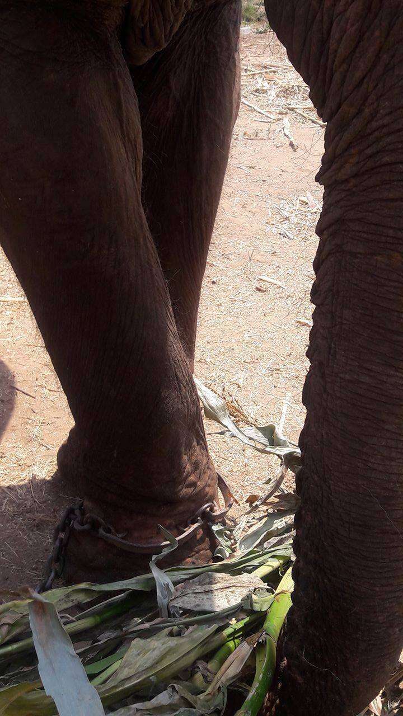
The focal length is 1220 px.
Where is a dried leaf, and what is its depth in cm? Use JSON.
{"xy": [156, 661], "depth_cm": 227.0}
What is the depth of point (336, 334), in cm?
194.5
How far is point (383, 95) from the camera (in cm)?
185.8
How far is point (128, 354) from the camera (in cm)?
252.5
